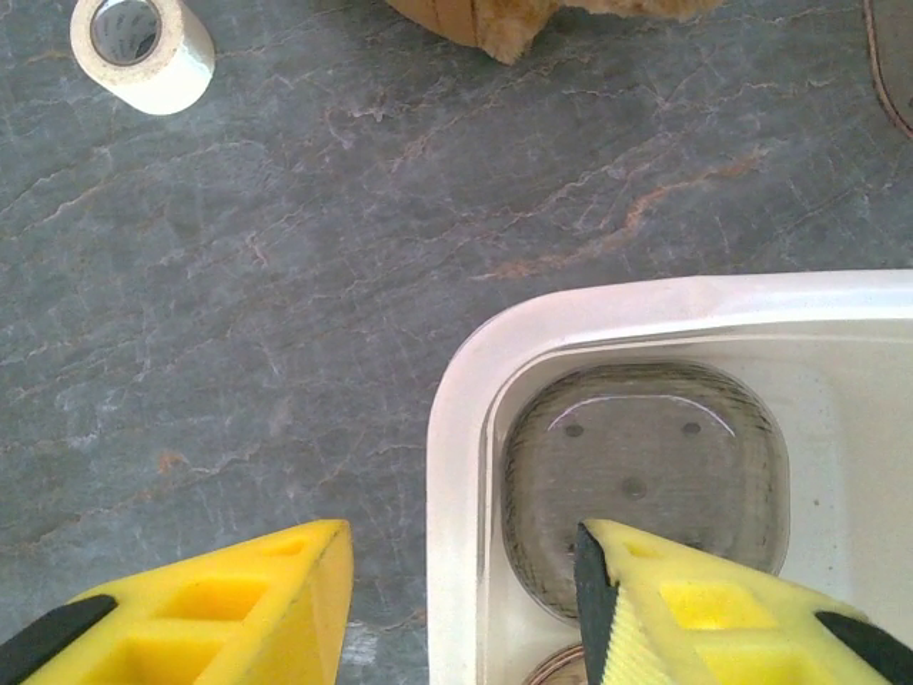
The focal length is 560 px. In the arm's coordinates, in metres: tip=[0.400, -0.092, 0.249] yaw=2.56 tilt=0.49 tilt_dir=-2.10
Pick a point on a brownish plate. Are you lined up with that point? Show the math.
Brownish plate: pixel (886, 49)
Where the gripper would land: (466, 474)
Gap right in the picture ≈ 0.233 m
Gap up in the picture ≈ 0.204 m
Picture right, in the arm's axes = (cos(yaw), sin(yaw)) = (cos(2.56), sin(2.56)) = (-0.836, 0.549)
Picture up, in the arm's axes = (-sin(yaw), cos(yaw)) = (-0.549, -0.836)
Move = gap right × picture right + gap up × picture up = 0.233 × (-0.836, 0.549) + 0.204 × (-0.549, -0.836) = (-0.307, -0.043) m
Target = tip + move = (0.400, -0.092) + (-0.307, -0.043) = (0.093, -0.135) m
Length of the move = √((-0.307)² + (-0.043)²) = 0.310 m
Lined up (within 0.02 m)? 0.310 ≥ 0.02, so no
